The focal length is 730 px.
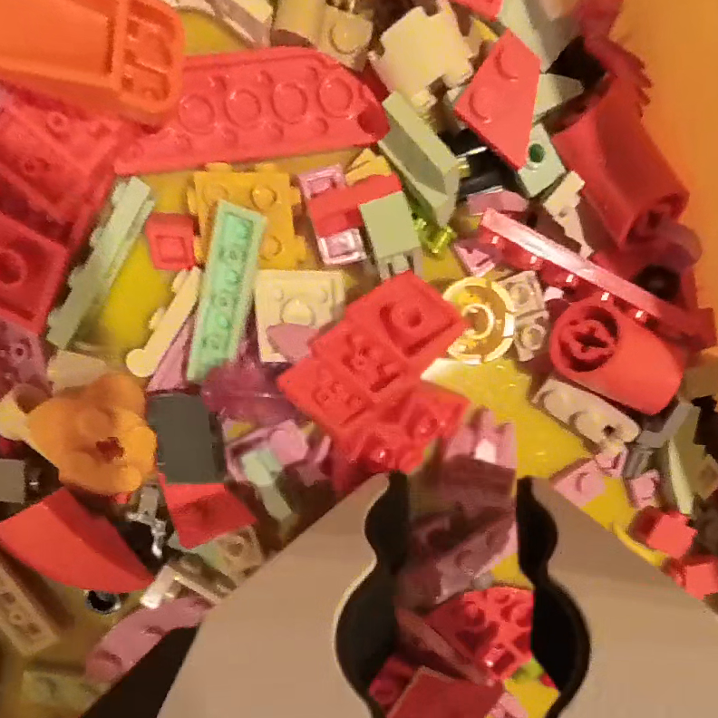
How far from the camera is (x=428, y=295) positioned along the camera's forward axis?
0.142 metres

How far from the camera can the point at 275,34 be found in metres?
0.146

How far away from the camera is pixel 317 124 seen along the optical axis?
0.486 ft

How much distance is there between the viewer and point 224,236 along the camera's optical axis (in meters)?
0.140

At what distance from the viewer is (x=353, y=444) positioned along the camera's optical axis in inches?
5.56

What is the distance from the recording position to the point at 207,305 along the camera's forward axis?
14.1 cm

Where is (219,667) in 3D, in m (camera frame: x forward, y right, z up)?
(0.085, -0.017, -0.038)

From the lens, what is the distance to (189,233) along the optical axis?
14.6 centimetres

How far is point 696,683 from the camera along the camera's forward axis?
0.074 m

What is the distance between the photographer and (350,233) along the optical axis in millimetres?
145
